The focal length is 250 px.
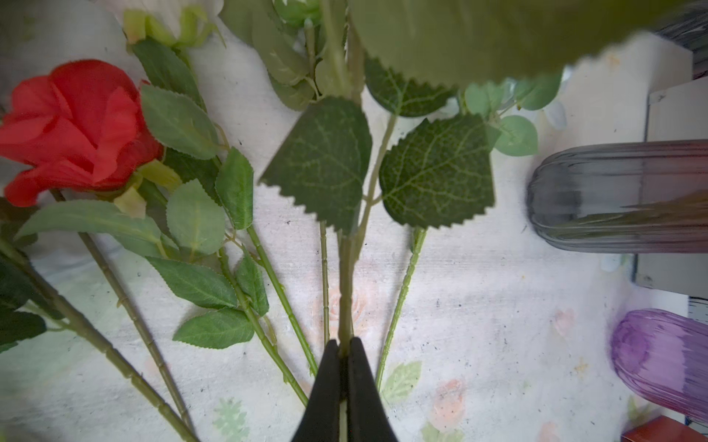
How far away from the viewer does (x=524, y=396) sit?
11.10 inches

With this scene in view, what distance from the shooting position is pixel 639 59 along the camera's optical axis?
349mm

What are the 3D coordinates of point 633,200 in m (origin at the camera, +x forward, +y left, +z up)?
(0.201, -0.233, 0.010)

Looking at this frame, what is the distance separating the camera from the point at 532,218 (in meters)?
0.276

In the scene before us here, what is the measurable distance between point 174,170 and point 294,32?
0.124 m

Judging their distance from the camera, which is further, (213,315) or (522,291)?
(522,291)

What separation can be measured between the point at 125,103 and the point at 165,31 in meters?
0.050

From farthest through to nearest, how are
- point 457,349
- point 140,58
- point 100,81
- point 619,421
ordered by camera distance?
1. point 619,421
2. point 457,349
3. point 140,58
4. point 100,81

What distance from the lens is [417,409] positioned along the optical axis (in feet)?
0.787

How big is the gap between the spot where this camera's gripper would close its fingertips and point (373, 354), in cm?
15.0

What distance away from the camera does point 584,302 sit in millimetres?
312

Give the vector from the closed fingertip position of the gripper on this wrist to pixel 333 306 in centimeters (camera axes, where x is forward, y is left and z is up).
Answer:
(11.8, 1.1, -2.4)

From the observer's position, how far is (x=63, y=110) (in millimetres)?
121

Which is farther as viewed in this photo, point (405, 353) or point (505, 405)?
point (505, 405)

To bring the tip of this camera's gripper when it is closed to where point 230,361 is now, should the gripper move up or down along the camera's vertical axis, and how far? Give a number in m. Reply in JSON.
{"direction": "down", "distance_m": 0.054}

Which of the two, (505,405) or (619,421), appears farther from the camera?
(619,421)

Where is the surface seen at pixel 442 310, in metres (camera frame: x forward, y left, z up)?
(0.250, -0.097, -0.091)

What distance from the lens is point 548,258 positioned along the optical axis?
29.4 cm

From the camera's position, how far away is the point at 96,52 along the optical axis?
6.27 inches

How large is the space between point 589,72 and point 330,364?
45.1 centimetres

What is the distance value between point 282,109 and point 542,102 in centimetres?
20.5

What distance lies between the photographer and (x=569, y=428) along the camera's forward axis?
0.304 metres

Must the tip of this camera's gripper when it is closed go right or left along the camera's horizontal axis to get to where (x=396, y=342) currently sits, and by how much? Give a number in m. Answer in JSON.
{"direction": "right", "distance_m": 0.047}

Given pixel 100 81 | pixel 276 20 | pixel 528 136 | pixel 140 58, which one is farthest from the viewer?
pixel 528 136

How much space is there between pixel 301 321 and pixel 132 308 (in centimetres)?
11.5

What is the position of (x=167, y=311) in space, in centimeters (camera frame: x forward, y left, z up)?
(17.4, 12.6, -6.4)

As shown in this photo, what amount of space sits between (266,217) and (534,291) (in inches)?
12.08
